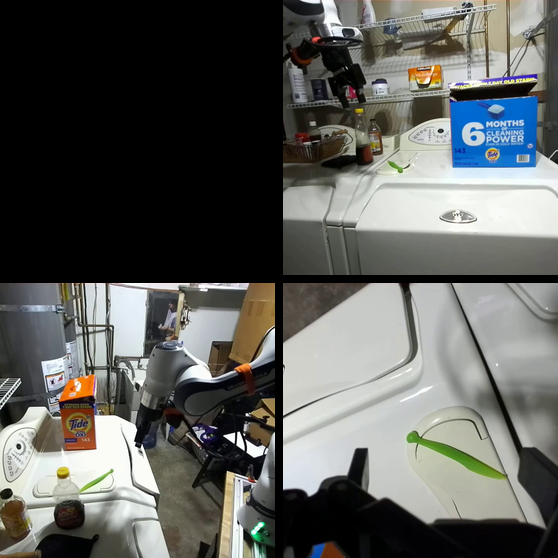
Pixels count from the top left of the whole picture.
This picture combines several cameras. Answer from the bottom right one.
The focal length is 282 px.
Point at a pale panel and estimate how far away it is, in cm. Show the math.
Pixel: (483, 502)
Endpoints: (429, 488), (499, 457)
Size in pixels = √((499 - 429)² + (488 - 457)²) = 77 px
Actual size ≈ 12.7 cm
Distance from the camera = focal length × actual size / size in pixels = 282 × 12.7 / 77 = 46.5 cm
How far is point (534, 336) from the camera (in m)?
0.370
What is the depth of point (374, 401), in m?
0.439
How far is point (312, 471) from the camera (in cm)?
52.6
